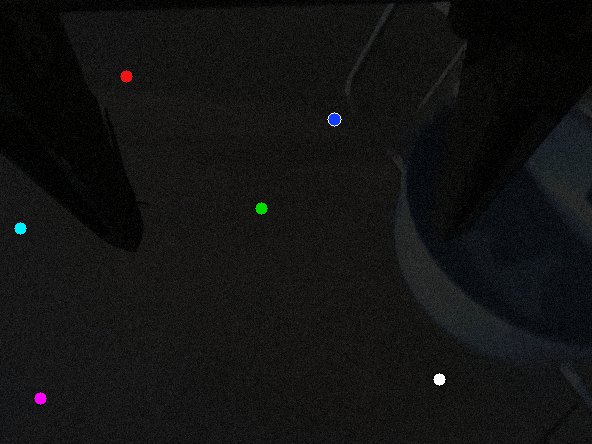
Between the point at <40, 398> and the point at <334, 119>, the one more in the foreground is the point at <40, 398>.
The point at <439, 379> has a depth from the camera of 25.2cm.
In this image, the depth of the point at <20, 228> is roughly 22.7cm.
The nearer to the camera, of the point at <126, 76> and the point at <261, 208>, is the point at <261, 208>.
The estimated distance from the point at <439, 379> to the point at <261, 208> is 17.3cm.
